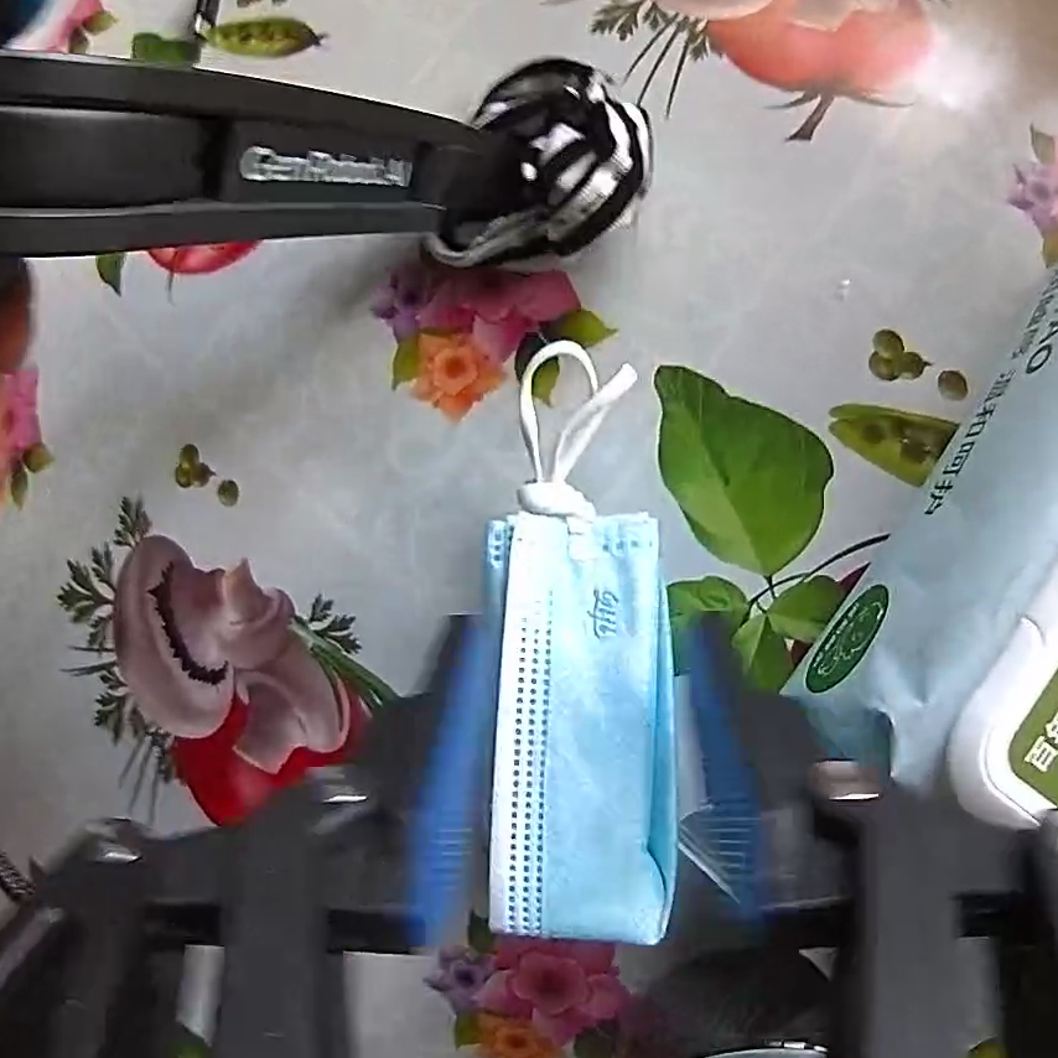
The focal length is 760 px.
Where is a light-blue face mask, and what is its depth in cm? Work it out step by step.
Location: (584, 757)
Endpoints: (500, 644), (670, 642)
Span in the image = √((670 − 500)² + (644 − 642)²) = 170 px
True span ≈ 2.8 cm
Depth = focal length × true span / span in the image = 760 × 2.8 / 170 = 12.5 cm
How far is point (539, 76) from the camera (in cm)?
17.2
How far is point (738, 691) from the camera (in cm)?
9.7
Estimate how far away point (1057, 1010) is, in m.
0.044
